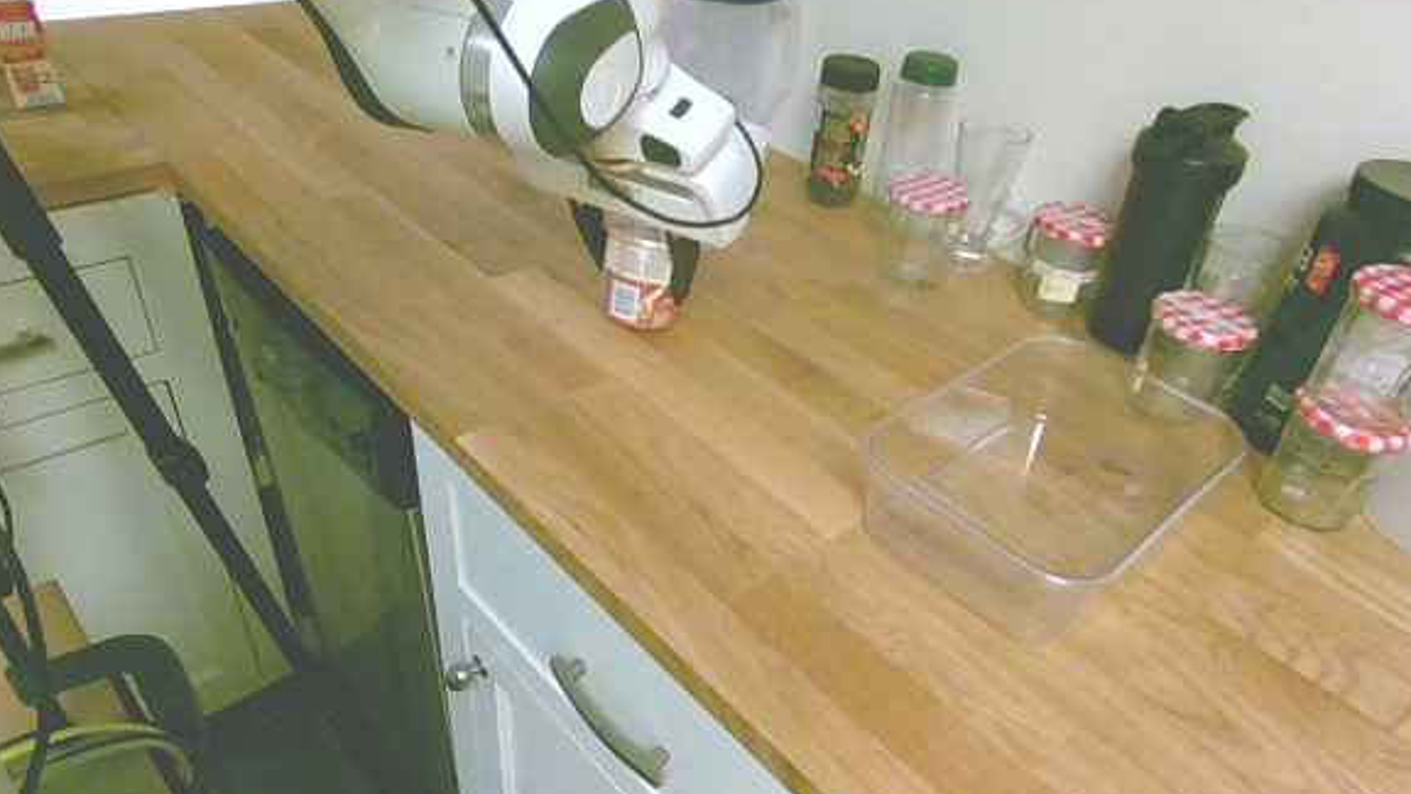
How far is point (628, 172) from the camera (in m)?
0.732
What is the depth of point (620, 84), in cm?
59.1
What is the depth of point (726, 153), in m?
0.699
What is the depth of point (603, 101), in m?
0.582
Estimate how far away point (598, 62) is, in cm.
56.2
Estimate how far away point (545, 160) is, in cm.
76.7
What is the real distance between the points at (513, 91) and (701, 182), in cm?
17.2
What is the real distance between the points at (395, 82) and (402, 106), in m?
0.017
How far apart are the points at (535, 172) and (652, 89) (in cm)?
16.4
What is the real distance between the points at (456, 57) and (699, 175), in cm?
18.9
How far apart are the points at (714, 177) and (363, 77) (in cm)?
23.8
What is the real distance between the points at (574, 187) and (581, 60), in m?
0.228
